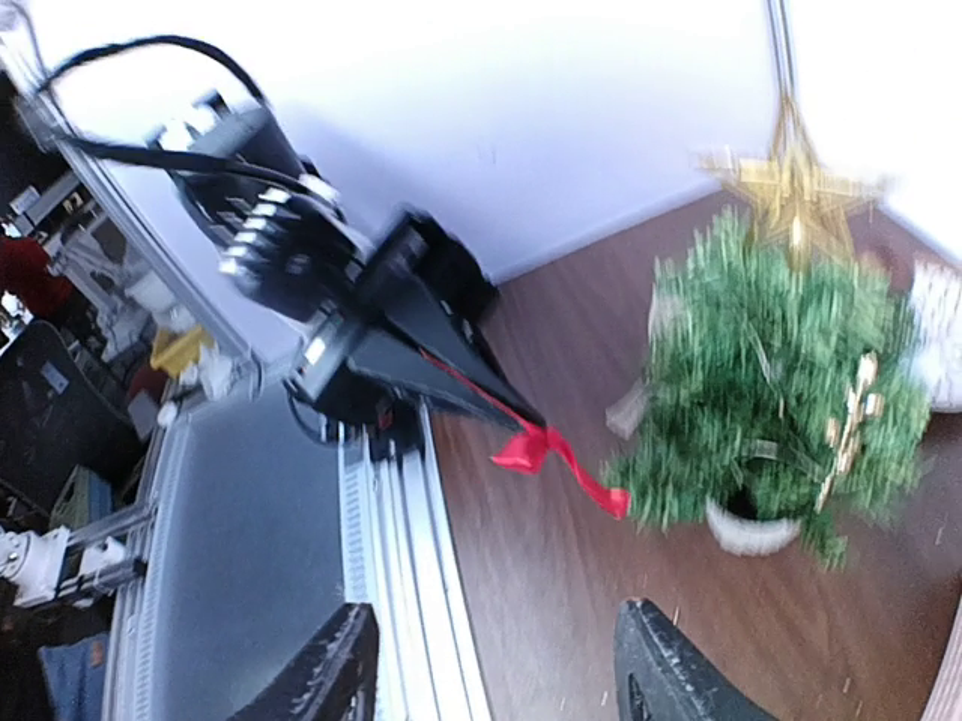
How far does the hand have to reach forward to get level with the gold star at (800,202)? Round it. 0.12 m
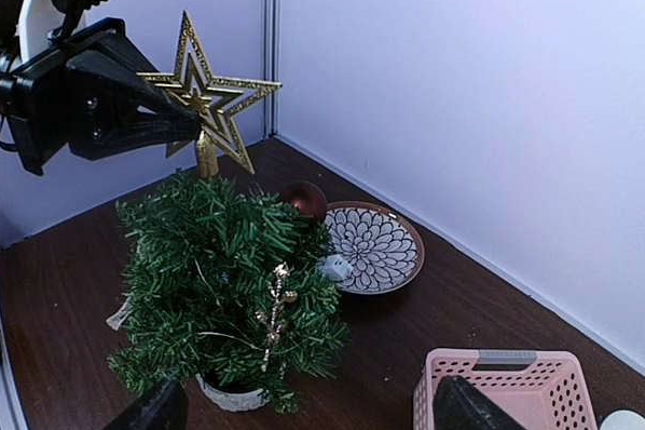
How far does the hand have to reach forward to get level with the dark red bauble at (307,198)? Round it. 0.23 m
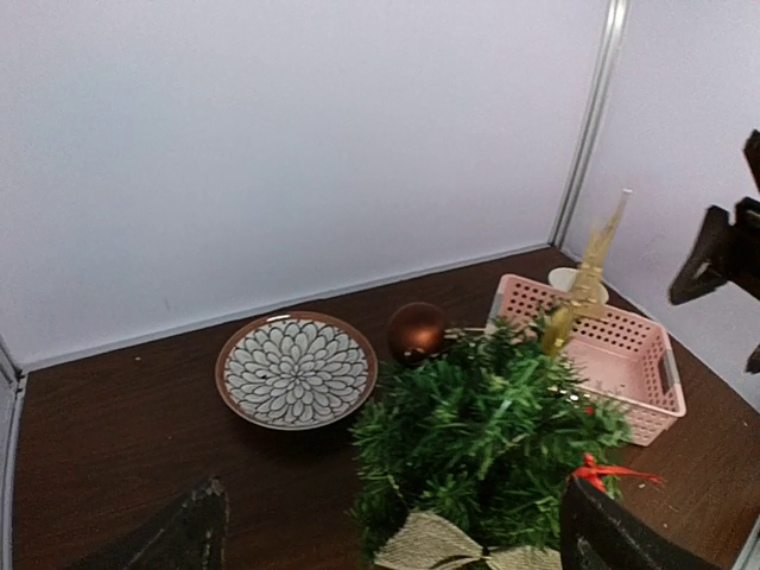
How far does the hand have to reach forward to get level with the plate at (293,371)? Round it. 0.37 m
